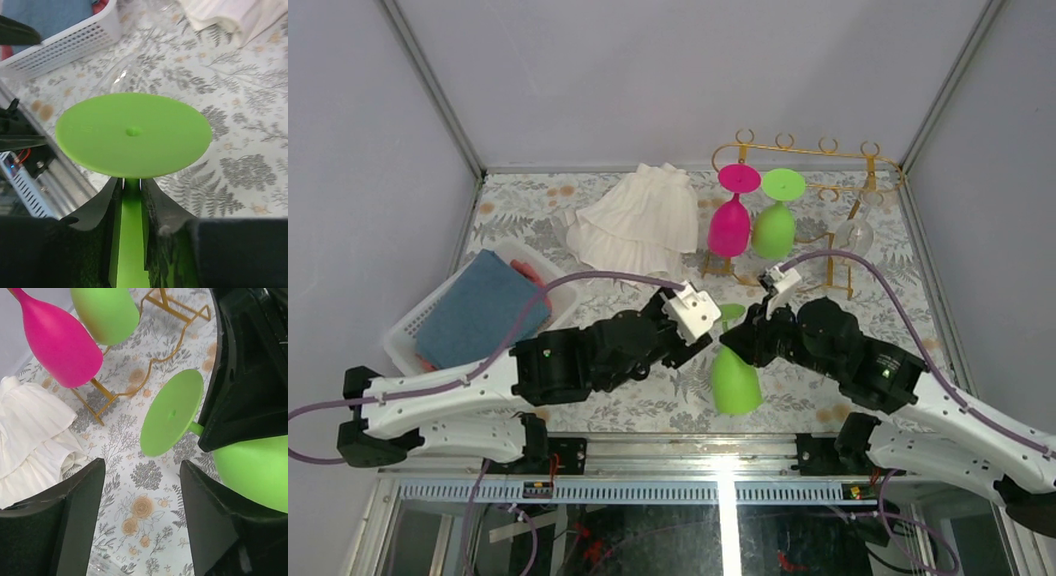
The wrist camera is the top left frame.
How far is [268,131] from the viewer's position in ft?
1.128

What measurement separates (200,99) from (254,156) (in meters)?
0.124

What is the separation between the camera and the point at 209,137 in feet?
0.365

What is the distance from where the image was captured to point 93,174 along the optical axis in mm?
428

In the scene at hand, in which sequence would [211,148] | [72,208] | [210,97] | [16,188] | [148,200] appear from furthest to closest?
[16,188]
[72,208]
[210,97]
[211,148]
[148,200]

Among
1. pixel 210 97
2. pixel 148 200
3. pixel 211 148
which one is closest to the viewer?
pixel 148 200

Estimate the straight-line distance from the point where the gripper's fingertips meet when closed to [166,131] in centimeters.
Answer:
4.7

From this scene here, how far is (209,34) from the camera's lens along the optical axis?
0.422 m

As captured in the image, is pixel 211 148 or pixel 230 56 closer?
pixel 211 148

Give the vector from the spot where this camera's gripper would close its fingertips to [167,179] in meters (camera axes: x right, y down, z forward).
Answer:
(0.045, 0.036, 0.228)

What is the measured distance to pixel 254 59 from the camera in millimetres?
381

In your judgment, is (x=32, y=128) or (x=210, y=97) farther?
(x=32, y=128)

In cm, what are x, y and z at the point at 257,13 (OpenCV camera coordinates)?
(17.6, -20.2, 37.0)

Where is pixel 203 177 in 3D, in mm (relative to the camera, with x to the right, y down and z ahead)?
(89, 51, 358)

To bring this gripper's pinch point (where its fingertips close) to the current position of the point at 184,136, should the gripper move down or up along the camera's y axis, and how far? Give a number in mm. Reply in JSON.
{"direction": "up", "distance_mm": 24}

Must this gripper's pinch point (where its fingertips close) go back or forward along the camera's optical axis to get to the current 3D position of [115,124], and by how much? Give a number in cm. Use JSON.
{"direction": "back", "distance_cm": 3.1}

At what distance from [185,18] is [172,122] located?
0.404 meters

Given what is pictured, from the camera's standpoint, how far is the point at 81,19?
1.463 feet

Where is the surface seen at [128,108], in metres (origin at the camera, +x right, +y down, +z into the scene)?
(-0.009, -0.020, 0.131)

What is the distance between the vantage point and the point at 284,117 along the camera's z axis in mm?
342

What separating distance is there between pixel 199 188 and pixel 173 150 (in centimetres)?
27.0

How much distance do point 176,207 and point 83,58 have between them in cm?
50.1

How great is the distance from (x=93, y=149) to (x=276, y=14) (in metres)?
0.408

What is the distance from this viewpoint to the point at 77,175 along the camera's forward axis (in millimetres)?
439

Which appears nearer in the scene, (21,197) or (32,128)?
(21,197)

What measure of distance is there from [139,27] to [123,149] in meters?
0.454

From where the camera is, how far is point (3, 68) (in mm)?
472
